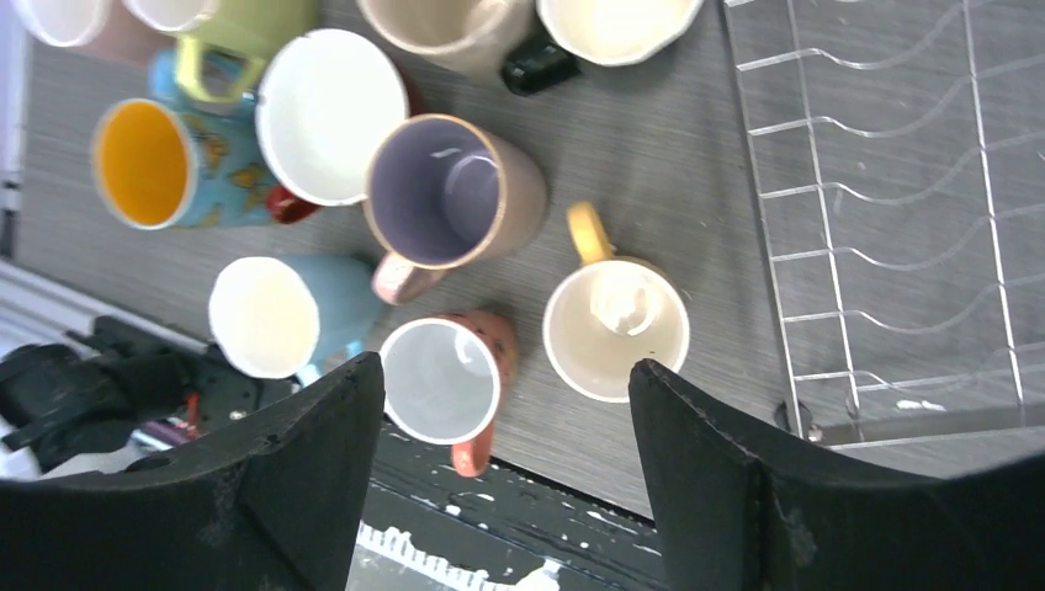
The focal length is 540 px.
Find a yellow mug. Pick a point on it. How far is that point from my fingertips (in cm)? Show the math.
Where the fingertips would meet: at (505, 367), depth ≈ 14.9 cm
Yellow mug: at (615, 313), depth ≈ 34.7 cm
Forward = object depth − fingertip depth = 34.7 − 14.9 = 19.8 cm
Right of the fingertips ≈ 6.8 cm
Down from the fingertips ≈ -1.1 cm
Total distance = √(forward² + right² + down²) = √(19.8² + 6.8² + (-1.1)²) = 21.0 cm
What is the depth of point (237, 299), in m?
0.358
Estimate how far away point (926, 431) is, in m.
0.296
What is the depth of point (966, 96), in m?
0.324
